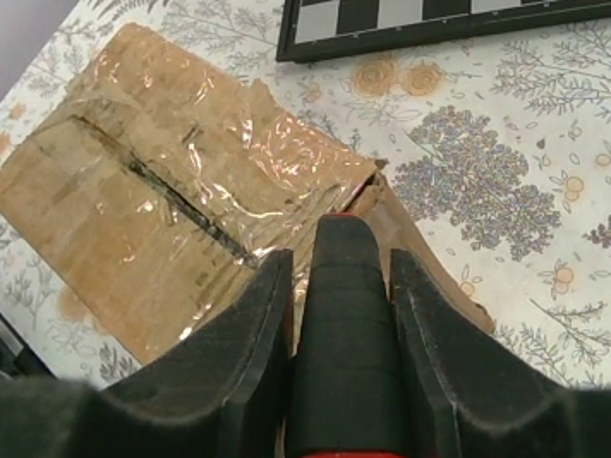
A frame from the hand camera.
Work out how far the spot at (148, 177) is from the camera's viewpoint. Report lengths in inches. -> 11.0 inches
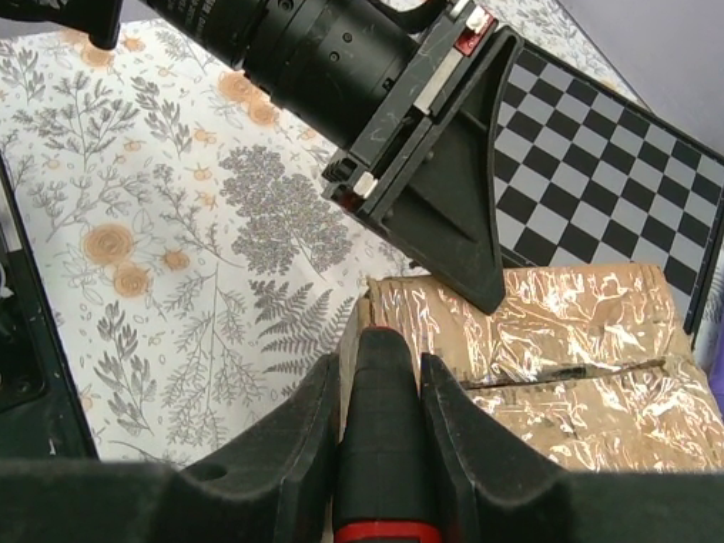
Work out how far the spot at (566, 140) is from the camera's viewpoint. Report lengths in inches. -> 24.1 inches
